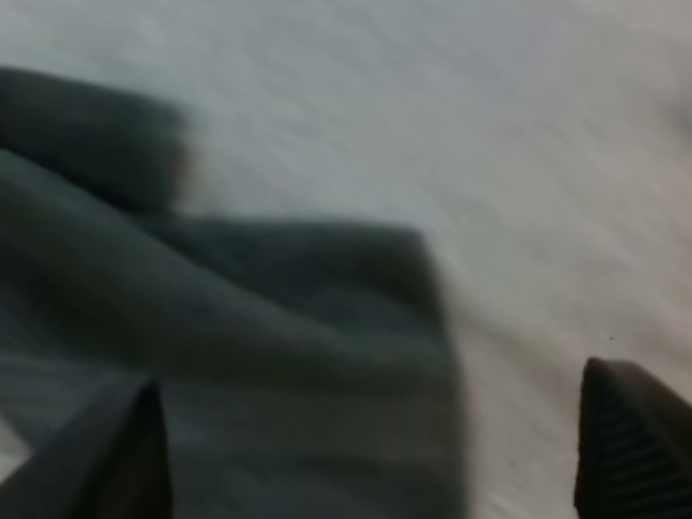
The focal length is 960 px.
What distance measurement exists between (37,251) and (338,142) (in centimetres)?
13.9

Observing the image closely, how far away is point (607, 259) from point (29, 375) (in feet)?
0.798

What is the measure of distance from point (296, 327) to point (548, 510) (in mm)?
121

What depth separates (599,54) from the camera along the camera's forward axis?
1.392 ft

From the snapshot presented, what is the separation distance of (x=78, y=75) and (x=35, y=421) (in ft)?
0.516

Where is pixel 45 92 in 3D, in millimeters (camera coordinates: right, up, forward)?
(-138, 76, 438)

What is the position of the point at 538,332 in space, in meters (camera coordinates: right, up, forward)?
(0.078, -0.029, 0.394)

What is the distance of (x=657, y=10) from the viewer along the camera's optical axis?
0.428m

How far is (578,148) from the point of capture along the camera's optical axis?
1.357ft

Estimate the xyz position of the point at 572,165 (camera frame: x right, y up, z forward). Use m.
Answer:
(0.095, 0.040, 0.412)

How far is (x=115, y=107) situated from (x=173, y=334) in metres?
0.111

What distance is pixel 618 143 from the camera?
1.354 ft

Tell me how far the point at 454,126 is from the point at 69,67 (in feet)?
0.587

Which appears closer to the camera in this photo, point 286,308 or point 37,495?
point 37,495

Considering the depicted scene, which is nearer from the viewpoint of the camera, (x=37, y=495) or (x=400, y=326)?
(x=37, y=495)

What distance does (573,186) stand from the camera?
0.409 metres

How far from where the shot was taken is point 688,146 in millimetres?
410

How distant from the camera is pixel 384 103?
16.76 inches

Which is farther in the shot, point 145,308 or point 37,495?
point 145,308

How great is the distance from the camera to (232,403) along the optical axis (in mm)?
394

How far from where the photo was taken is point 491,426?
0.386 m
